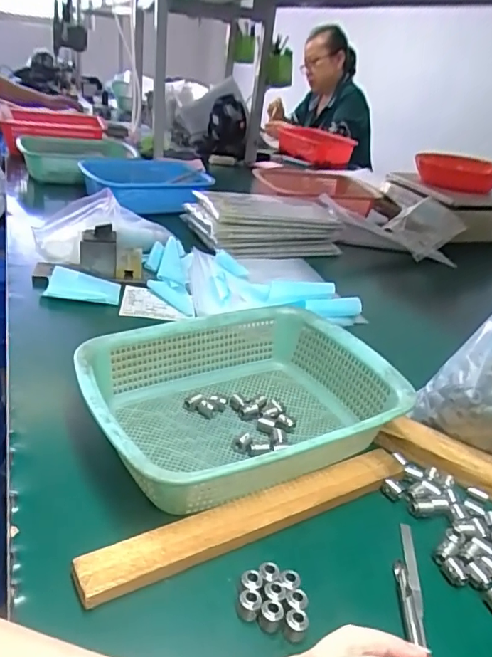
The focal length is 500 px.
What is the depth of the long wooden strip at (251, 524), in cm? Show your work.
Opposite edges: (74, 587), (394, 458)
Real size ~ 29.5 cm
Size in pixels = sqrt((394 - 74)**2 + (587 - 458)**2) = 345 px
Distance from the camera = focal length * real size / size in pixels = 500 * 29.5 / 345 = 42.8 cm
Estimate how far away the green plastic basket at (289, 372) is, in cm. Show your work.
Opposite edges: (118, 457), (388, 361)
Real size ~ 29.0 cm
Size in pixels = sqrt((388 - 118)**2 + (457 - 361)**2) = 287 px
Distance from the camera = focal length * real size / size in pixels = 500 * 29.0 / 287 = 50.5 cm
